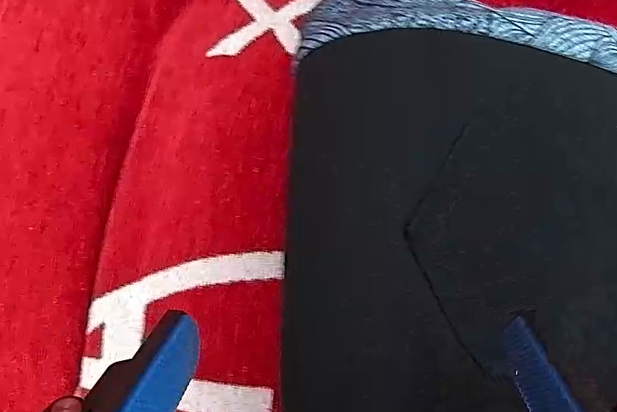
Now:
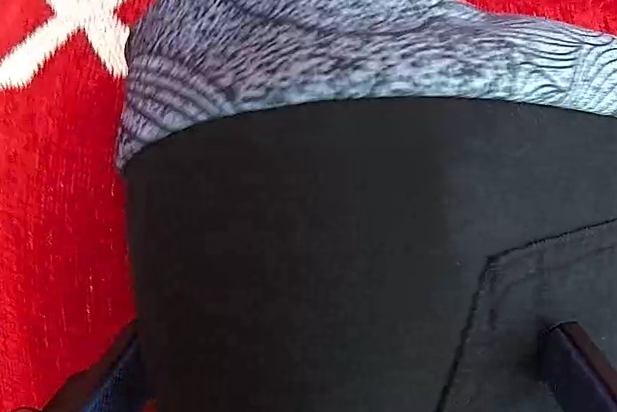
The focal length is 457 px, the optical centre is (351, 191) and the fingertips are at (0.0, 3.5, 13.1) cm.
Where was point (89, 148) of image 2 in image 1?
[272, 86]
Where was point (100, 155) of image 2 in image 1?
[278, 91]
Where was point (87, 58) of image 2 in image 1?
[274, 43]
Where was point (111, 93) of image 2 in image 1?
[288, 61]
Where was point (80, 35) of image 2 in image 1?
[270, 32]
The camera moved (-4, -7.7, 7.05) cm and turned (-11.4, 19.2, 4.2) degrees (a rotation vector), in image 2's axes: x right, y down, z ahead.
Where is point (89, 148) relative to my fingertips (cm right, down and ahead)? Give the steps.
Match in image 1: (272, 86)
Lens distortion: significant, but it mostly cancels in the depth
With the camera's turn undone = (272, 86) rotated by (11.4, -19.2, -4.2) degrees = (70, -25)
Shift in y = -25 - 148 = -173 px
Pixels from centre = -25 - 191 = -216 px
Depth = (focal length * move down - pixels from centre * move ahead) / shift = (457 * (-7.7) - (-216) * 7.05) / (-173) = (-3518.9 - (-1522.8)) / (-173) = -1996.1 / (-173) = 11.5 cm
Right of the camera ~ -7.5 cm
Down from the camera ~ -1.3 cm
Offset = (right, down, depth) - fingertips = (-7.5, -1.3, 11.5) - (0.0, 3.5, 13.1) = (-7.5, -4.8, -1.6) cm
Between the fingers? no
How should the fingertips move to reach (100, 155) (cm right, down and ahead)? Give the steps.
Match in image 1: (278, 91)
Lens distortion: significant, but it mostly cancels in the depth
With the camera's turn undone = (278, 91) rotated by (11.4, -19.2, -4.2) degrees = (80, -18)
Shift in y = -18 - 155 = -173 px
Pixels from centre = -18 - 191 = -209 px
Depth = (focal length * move down - pixels from centre * move ahead) / shift = (457 * (-7.7) - (-209) * 7.05) / (-173) = (-3518.9 - (-1473.45)) / (-173) = -2045.45 / (-173) = 11.8 cm
Right of the camera ~ -7.3 cm
Down from the camera ~ -1.1 cm
Offset = (right, down, depth) - fingertips = (-7.3, -1.1, 11.8) - (0.0, 3.5, 13.1) = (-7.3, -4.6, -1.3) cm
Between the fingers? no
